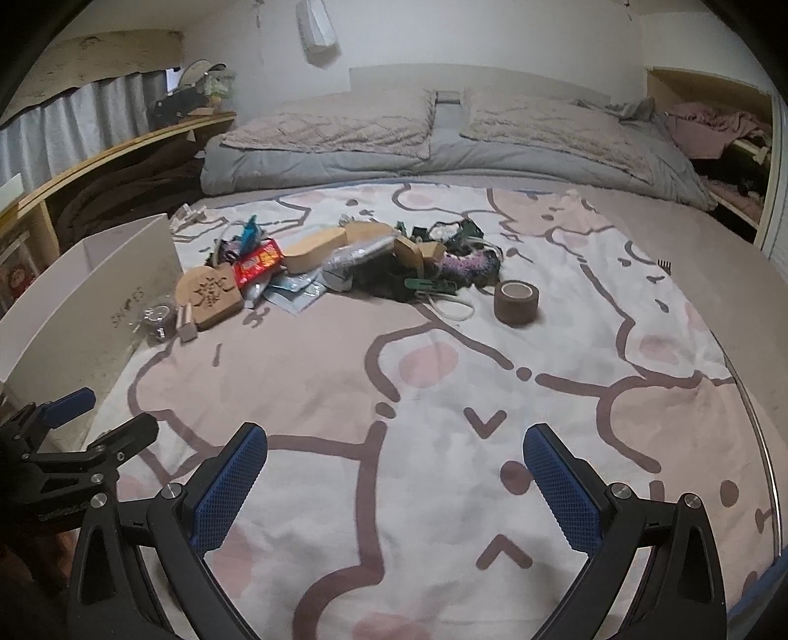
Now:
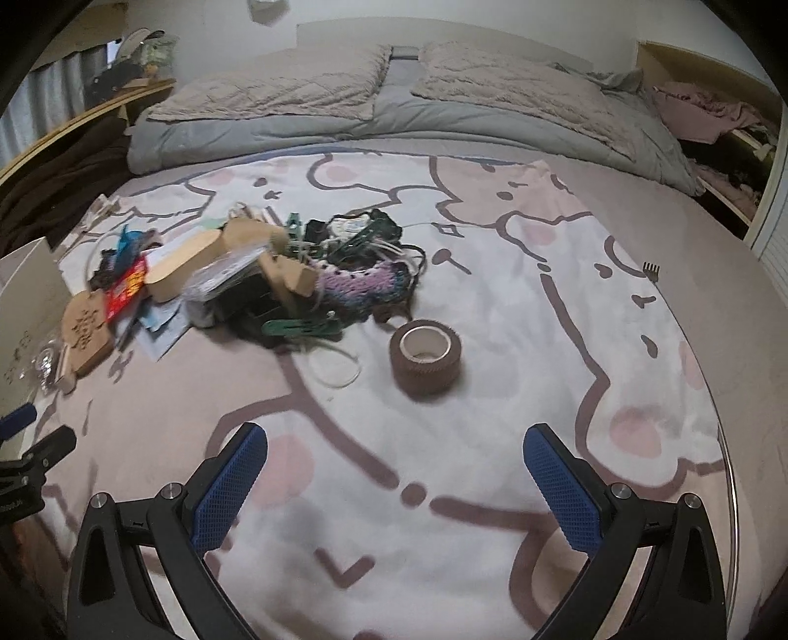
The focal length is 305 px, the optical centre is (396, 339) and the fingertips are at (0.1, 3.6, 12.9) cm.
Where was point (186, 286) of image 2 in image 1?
[328, 259]
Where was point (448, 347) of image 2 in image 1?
[531, 292]
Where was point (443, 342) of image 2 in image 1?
[528, 290]
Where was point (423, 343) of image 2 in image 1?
[515, 290]
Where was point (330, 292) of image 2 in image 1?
[446, 266]
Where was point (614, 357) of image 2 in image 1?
[636, 310]
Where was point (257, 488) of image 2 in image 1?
[412, 375]
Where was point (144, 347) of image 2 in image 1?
[281, 305]
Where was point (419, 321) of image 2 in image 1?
[510, 280]
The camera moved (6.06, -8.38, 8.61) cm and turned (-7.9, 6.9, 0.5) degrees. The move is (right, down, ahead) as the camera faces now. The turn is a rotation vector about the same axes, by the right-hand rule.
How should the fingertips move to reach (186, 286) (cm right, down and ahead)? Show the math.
Same point in image 1: (328, 259)
Lens distortion: too large to triangulate
Depth by eye ≈ 20.3 cm
Right of the camera ≈ -17.1 cm
Down from the camera ≈ -4.3 cm
From the fingertips = (right, down, depth) - fingertips = (-17.1, -4.3, 20.3) - (0.1, 3.6, 12.9) = (-17.2, -7.9, 7.4) cm
Between the fingers? no
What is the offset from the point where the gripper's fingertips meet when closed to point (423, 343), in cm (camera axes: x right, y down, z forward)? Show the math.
Same point in image 1: (515, 290)
Lens distortion: small
Without the rotation = (515, 290) rotated by (7.9, -6.9, -0.5) degrees = (477, 247)
Disparity in y = 247 - 343 = -96 px
Pixels from centre = 247 - 339 = -92 px
Depth = (focal length × move down - pixels from centre × move ahead) / disparity = (305 × (-8.38) - (-92) × 8.61) / (-96) = (-2555.9 - (-792.12)) / (-96) = -1763.78 / (-96) = 18.4 cm
Right of the camera = (x - centre x) × depth / focal length = (423 - 396) × 18.4 / 305 = 1.6 cm
Down from the camera = (y - centre y) × depth / focal length = (343 - 339) × 18.4 / 305 = 0.2 cm
From the fingertips = (right, down, depth) - fingertips = (1.6, 0.2, 18.4) - (0.1, 3.6, 12.9) = (1.5, -3.4, 5.5) cm
Between the fingers? no
